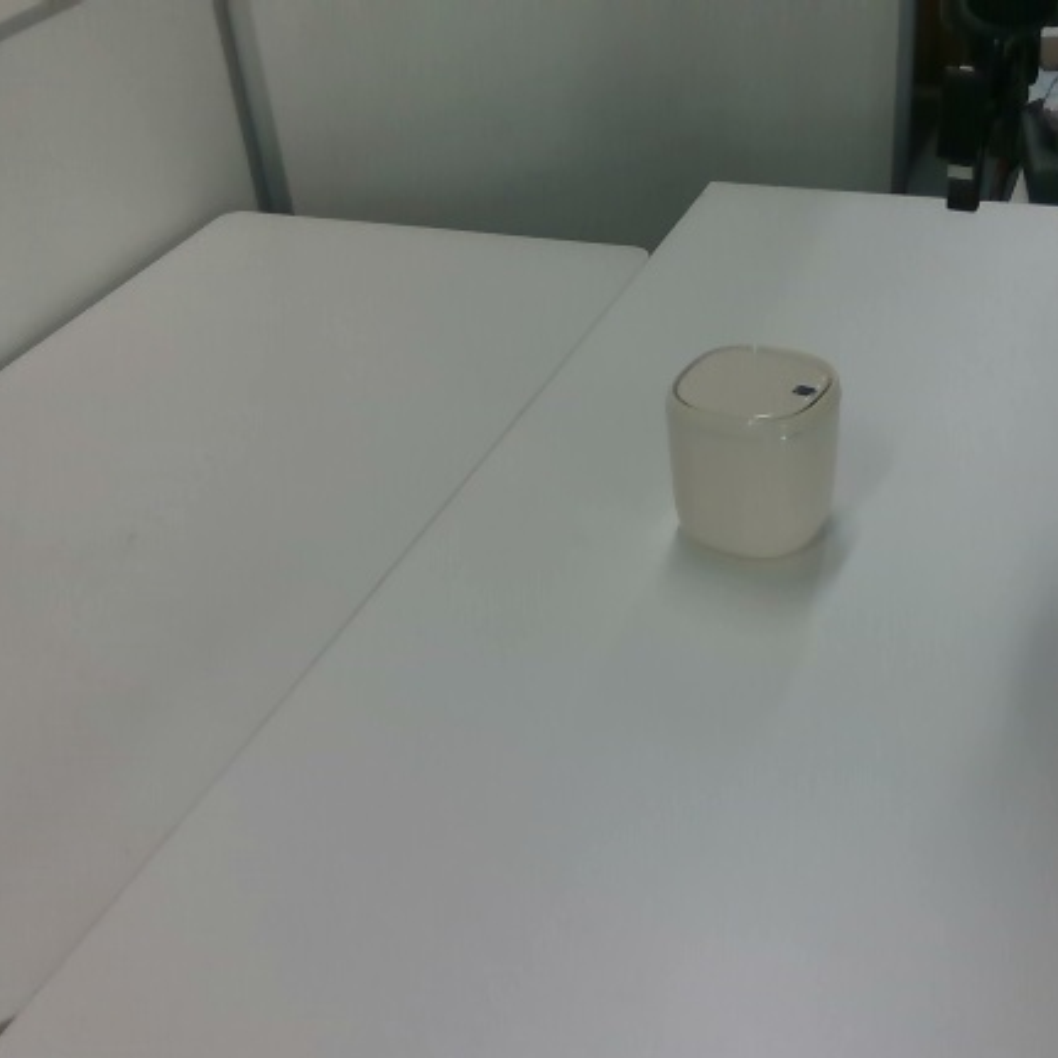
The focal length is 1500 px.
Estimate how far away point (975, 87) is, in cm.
94.3
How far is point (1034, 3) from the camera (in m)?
0.94
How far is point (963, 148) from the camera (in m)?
0.97
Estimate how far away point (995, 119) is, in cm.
97.8
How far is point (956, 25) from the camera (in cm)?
96.2
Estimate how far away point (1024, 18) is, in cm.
94.4
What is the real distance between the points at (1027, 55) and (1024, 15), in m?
0.05
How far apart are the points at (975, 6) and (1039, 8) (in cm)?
4.0
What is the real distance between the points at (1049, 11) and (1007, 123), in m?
0.12
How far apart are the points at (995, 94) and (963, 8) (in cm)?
6.1
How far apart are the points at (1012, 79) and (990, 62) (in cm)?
2.5
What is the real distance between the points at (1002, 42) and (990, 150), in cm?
12.7
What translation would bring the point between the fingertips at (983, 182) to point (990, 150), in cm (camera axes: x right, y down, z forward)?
1.2, -3.1, 3.0
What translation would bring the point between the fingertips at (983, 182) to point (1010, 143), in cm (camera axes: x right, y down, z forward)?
2.4, -3.3, 2.0
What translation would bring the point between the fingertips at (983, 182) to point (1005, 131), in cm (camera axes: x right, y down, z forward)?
2.0, -4.1, 1.6
